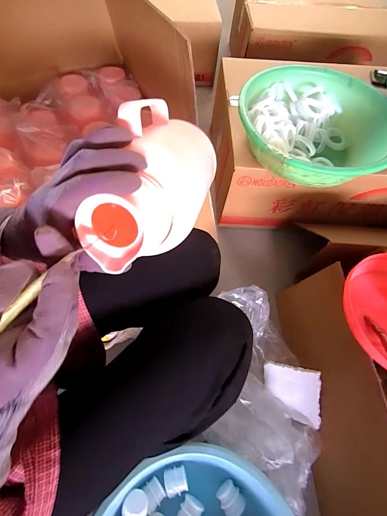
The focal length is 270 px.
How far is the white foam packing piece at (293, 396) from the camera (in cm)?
59.2
